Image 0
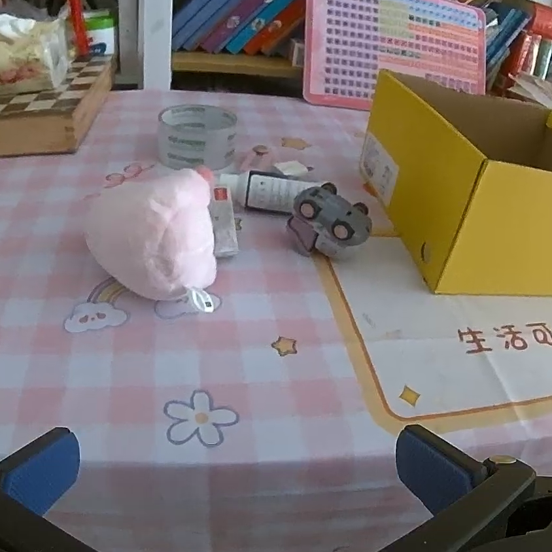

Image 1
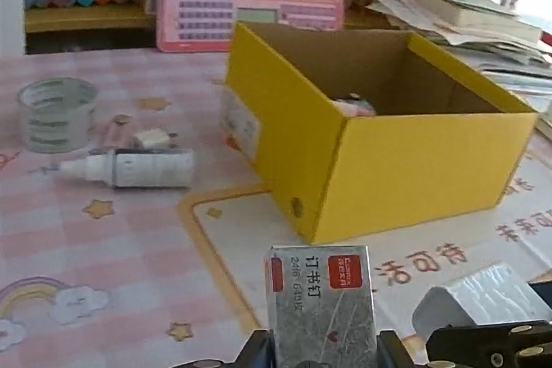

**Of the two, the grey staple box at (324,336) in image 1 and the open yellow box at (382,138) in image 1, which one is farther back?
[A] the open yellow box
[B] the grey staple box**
A

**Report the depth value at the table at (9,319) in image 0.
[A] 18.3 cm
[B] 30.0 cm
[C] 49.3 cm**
B

